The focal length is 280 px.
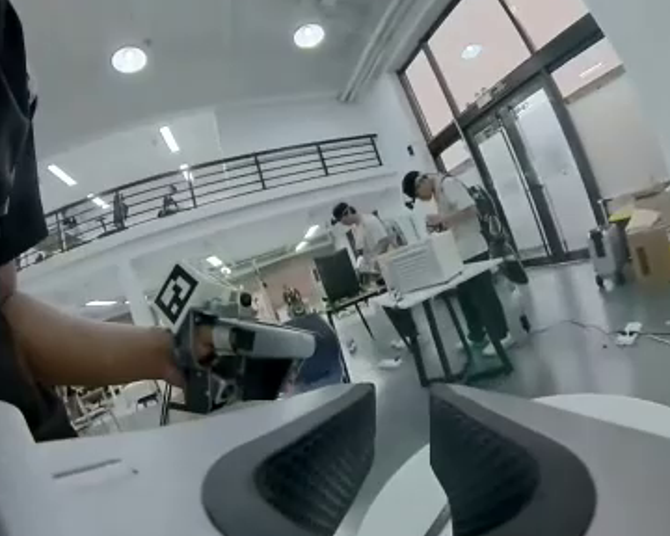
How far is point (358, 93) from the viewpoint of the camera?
5584 mm

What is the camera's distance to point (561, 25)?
1890mm

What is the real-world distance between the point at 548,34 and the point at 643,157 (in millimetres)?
1890

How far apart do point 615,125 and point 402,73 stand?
4.094 meters

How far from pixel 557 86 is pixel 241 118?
557.4 centimetres

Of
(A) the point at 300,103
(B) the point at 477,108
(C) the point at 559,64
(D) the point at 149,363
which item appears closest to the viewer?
(D) the point at 149,363

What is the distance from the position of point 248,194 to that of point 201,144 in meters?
2.588

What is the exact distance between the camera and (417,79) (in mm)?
4475

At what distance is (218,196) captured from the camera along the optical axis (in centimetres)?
511.0

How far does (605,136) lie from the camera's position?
204.0cm

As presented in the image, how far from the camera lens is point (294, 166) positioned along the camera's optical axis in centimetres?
544.3

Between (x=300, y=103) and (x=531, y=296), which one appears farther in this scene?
(x=300, y=103)

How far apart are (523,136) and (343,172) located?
340.1 centimetres

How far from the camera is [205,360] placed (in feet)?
0.969

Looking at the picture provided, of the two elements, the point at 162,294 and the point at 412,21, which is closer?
the point at 162,294

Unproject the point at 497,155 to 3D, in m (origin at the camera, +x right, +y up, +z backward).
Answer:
(2.371, 1.678, -3.506)

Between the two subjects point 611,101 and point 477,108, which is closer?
point 611,101

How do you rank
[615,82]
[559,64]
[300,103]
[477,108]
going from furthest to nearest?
[300,103], [477,108], [559,64], [615,82]

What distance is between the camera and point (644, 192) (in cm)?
151.7

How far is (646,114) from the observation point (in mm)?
1390

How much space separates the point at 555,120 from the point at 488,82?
121.1 centimetres

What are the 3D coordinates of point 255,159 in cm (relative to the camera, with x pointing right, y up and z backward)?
(-155.7, 203.0, -519.3)

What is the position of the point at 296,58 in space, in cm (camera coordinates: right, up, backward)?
(-101.8, 447.4, -527.9)
